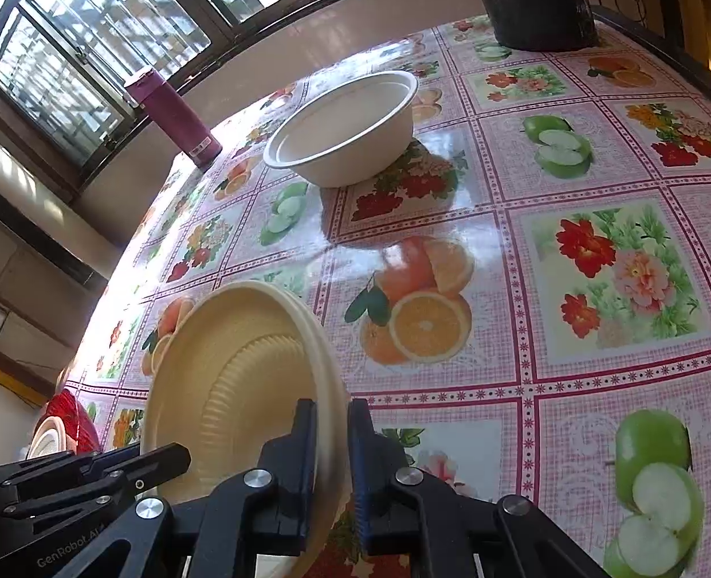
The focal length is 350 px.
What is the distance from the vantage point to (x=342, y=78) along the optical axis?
0.509 m

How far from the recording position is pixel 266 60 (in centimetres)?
109.6

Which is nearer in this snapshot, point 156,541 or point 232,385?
point 156,541

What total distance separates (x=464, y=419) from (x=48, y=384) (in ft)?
7.521

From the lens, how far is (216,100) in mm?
1224

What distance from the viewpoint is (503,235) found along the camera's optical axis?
20.2 cm

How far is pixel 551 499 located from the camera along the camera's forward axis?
0.110m

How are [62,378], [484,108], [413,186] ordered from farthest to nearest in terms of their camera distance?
[62,378], [484,108], [413,186]

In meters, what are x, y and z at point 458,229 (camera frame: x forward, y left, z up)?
(0.221, -0.067, 0.039)

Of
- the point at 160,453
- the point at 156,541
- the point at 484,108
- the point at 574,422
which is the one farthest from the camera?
the point at 484,108

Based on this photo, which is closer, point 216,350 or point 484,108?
point 216,350

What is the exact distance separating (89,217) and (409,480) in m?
2.376

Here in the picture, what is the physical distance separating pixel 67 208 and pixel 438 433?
2188 mm

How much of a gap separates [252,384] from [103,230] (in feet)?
7.439

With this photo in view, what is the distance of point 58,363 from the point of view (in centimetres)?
150.5

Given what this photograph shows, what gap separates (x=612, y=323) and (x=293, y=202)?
287 mm

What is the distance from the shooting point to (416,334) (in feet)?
0.628

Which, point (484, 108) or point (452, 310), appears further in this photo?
point (484, 108)

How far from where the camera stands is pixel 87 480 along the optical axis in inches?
5.14

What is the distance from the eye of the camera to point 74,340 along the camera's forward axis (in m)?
1.645

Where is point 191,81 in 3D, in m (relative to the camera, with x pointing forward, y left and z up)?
(1.162, 0.649, 0.876)

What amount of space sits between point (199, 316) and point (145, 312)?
0.257 m

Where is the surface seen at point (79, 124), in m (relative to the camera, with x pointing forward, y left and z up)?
(1.350, 1.490, 0.964)
